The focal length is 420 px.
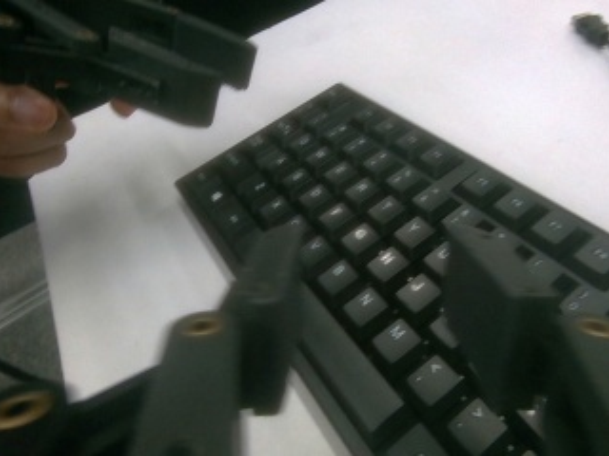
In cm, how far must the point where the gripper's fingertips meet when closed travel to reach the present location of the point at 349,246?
7.0

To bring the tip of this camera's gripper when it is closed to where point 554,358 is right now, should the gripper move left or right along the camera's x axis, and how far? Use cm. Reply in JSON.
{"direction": "right", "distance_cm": 2.4}

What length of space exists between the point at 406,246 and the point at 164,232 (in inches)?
5.83

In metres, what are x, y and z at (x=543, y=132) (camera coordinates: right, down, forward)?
(0.137, -0.055, 0.226)

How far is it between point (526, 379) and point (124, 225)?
0.25 m

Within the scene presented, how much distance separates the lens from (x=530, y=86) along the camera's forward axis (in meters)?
0.26

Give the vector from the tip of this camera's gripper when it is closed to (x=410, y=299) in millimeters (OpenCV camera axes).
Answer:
(23, 21, 45)

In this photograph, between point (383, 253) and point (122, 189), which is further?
point (122, 189)

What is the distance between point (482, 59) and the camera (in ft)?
0.95

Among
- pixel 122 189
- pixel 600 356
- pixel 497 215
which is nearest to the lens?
pixel 600 356

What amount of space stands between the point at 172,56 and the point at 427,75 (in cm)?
19.9

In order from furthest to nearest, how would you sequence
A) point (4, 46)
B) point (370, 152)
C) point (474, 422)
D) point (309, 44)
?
point (309, 44) > point (370, 152) > point (4, 46) > point (474, 422)

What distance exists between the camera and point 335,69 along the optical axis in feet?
1.08

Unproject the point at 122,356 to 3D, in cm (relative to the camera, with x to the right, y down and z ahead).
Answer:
(-8.5, 6.1, 20.1)

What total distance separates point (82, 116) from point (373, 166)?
0.971 ft

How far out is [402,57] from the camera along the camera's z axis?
31.7 cm

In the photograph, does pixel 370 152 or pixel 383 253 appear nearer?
pixel 383 253

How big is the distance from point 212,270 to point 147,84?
99 millimetres

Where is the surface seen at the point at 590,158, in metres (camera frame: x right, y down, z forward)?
(0.150, -0.037, 0.205)

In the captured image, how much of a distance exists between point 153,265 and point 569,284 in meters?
0.20

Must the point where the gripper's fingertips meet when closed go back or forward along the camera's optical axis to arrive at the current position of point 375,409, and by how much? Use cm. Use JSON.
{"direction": "forward", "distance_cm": 2.4}

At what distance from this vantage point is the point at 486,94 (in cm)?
26.2

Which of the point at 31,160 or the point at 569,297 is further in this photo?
the point at 31,160

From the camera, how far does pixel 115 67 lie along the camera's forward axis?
0.16 m

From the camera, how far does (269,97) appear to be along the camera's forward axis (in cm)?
32.5

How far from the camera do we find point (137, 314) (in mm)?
216

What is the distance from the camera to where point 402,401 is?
0.441 feet
